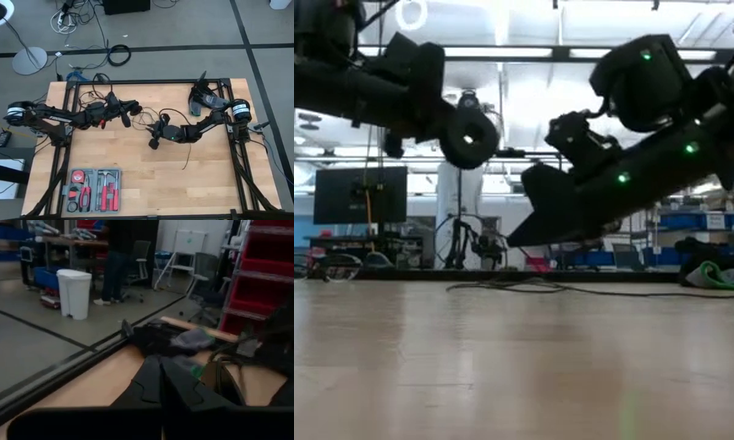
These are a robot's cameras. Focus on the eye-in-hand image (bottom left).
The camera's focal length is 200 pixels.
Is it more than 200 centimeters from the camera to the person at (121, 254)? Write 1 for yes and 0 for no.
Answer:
1
